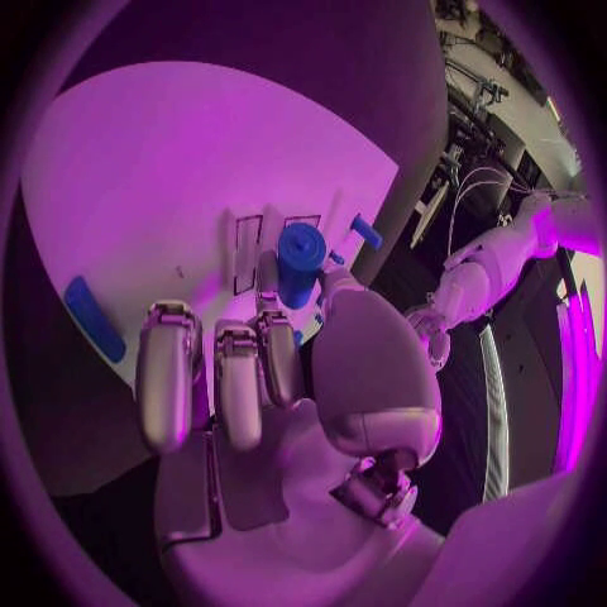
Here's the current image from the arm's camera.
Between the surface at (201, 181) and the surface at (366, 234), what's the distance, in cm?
18.9 cm
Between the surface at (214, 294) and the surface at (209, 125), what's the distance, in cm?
9.9 cm
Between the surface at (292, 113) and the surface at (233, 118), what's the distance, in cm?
4.1 cm
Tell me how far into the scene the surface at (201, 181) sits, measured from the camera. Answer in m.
0.075 m
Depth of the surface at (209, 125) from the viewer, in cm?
6.0 cm
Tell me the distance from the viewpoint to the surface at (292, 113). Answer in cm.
8.4 cm
